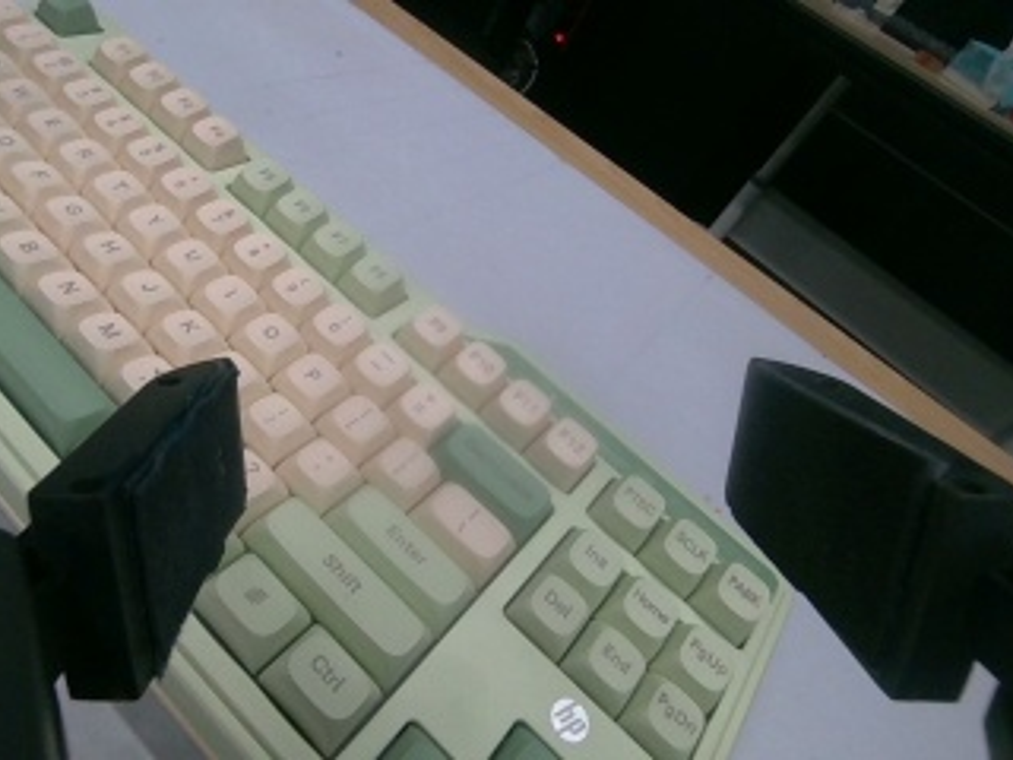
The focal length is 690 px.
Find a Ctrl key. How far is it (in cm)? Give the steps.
Pixel: (318, 685)
Edge pixels: (286, 655), (355, 724)
Span in the image = √((355 - 286)² + (724 - 655)²) = 98 px
Physical span ≈ 2.1 cm
Depth = focal length · physical span / span in the image = 690 · 2.1 / 98 = 14.8 cm
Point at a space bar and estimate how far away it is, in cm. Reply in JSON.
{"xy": [20, 356], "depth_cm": 17.3}
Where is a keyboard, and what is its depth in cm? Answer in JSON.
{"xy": [482, 596], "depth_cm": 18.1}
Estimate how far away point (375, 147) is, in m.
0.369
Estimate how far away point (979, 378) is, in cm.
142.5
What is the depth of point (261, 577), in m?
0.158
